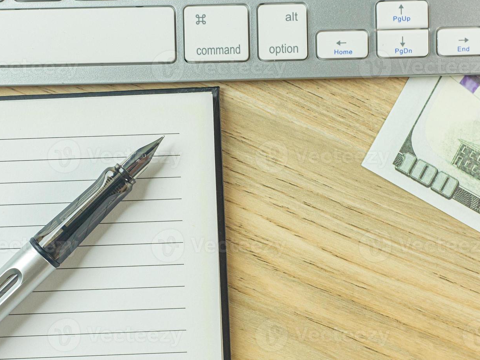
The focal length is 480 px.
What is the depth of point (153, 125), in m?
0.143
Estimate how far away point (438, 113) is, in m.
0.148
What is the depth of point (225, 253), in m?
0.145
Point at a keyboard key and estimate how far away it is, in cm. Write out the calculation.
Position in the image: (216, 33)
Edge pixels: (184, 34), (247, 33)
Apparent size = sqrt((247 - 184)^2 + (34 - 33)^2) = 63 px
Actual size ≈ 1.9 cm
Depth = focal length * actual size / apparent size = 480 * 1.9 / 63 = 14.5 cm
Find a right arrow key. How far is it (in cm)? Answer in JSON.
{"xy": [463, 41], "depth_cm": 14.2}
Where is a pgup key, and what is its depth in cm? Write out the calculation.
Position in the image: (402, 15)
Edge pixels: (376, 15), (427, 14)
Apparent size = sqrt((427 - 376)^2 + (15 - 14)^2) = 51 px
Actual size ≈ 1.5 cm
Depth = focal length * actual size / apparent size = 480 * 1.5 / 51 = 14.1 cm
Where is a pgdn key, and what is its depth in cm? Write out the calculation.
Position in the image: (403, 43)
Edge pixels: (377, 45), (429, 42)
Apparent size = sqrt((429 - 377)^2 + (45 - 42)^2) = 52 px
Actual size ≈ 1.5 cm
Depth = focal length * actual size / apparent size = 480 * 1.5 / 52 = 13.8 cm
